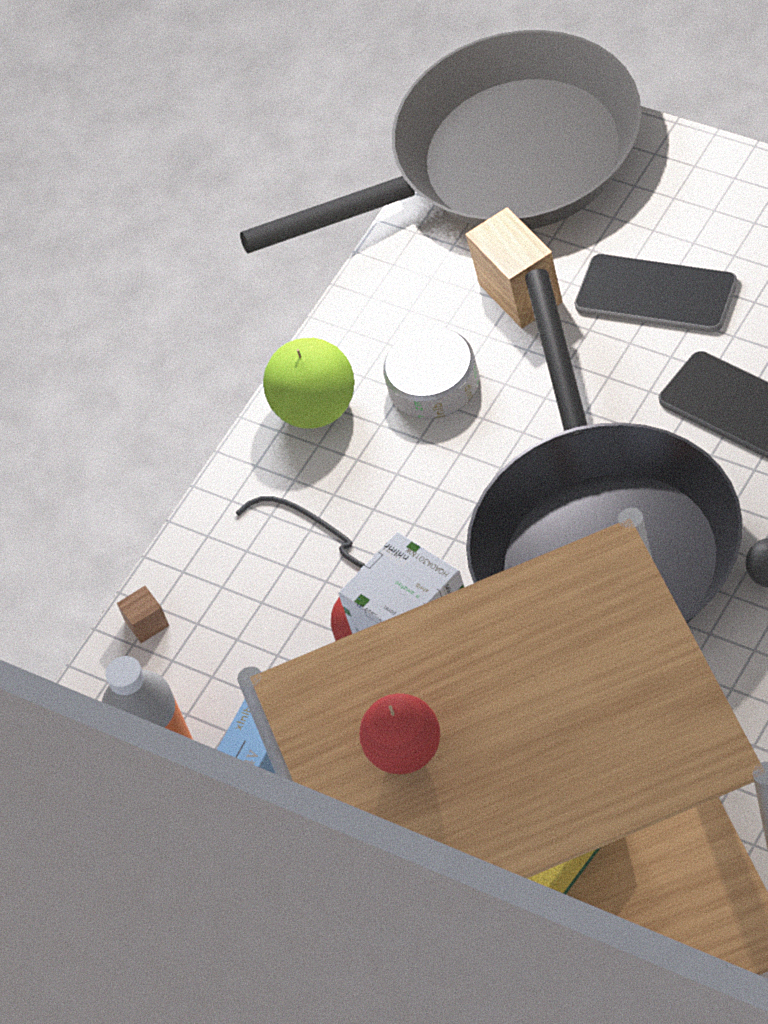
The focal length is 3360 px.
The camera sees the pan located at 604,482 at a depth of 3.0 m.
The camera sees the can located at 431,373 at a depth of 3.0 m.
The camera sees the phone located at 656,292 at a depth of 3.1 m.
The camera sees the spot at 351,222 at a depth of 4.3 m.
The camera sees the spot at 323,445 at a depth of 3.1 m.
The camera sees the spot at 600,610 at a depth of 2.6 m.
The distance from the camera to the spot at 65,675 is 3.0 m.
